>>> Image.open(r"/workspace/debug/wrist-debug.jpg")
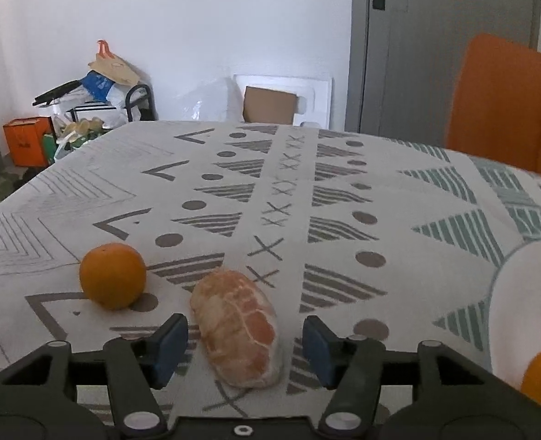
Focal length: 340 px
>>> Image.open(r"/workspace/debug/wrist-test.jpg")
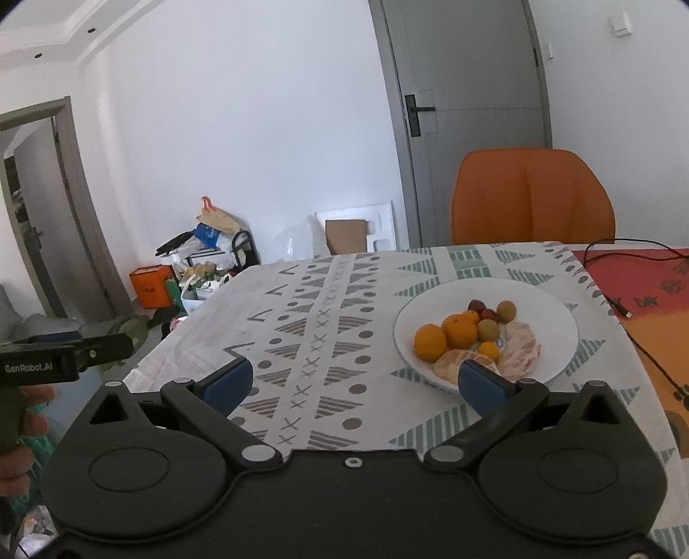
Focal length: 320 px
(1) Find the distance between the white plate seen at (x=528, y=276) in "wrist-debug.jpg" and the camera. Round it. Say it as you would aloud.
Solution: fifteen centimetres
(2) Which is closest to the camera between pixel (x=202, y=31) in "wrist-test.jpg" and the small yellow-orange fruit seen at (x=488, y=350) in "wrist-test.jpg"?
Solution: the small yellow-orange fruit seen at (x=488, y=350) in "wrist-test.jpg"
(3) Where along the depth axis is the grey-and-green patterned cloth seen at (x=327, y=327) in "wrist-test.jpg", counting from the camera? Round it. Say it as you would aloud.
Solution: forty-three centimetres
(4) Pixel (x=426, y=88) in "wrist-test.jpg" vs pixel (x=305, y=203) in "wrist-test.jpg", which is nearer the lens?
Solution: pixel (x=426, y=88) in "wrist-test.jpg"
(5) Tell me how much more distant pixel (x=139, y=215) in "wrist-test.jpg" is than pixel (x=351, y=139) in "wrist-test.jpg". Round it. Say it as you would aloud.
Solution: forty-seven centimetres
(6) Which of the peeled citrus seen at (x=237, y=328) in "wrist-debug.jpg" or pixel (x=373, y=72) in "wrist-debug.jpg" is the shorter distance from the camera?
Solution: the peeled citrus seen at (x=237, y=328) in "wrist-debug.jpg"
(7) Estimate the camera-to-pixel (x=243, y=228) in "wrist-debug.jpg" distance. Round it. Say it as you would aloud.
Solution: twenty-two centimetres
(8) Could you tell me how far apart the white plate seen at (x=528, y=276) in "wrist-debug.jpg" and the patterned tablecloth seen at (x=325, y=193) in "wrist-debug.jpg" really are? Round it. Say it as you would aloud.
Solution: sixteen centimetres
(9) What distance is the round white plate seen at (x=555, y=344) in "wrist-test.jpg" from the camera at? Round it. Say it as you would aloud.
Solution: twenty-eight centimetres
